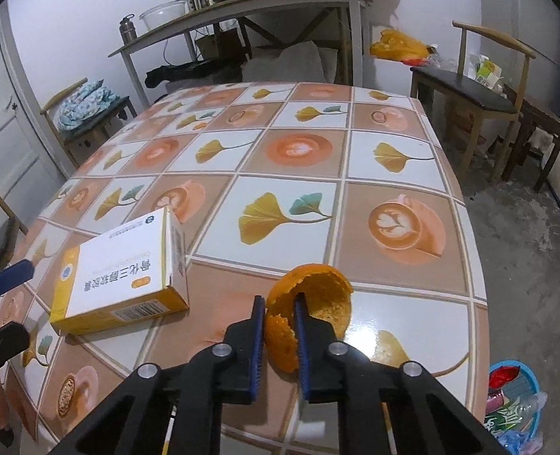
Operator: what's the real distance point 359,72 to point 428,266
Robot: 799 mm
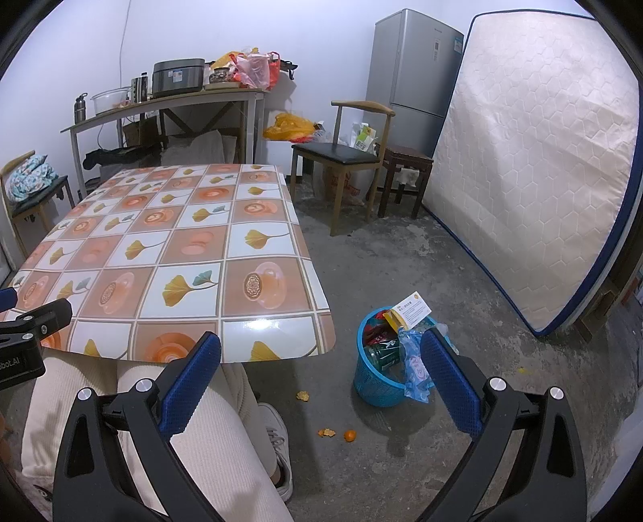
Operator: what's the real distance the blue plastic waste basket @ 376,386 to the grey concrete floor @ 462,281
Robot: 897 mm
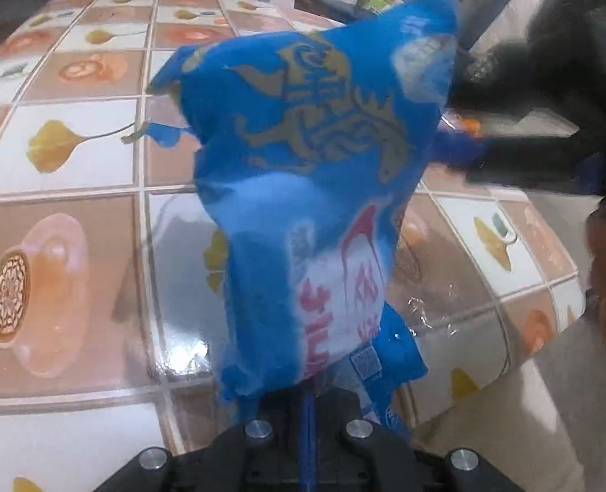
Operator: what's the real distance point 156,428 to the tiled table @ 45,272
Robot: 75 mm
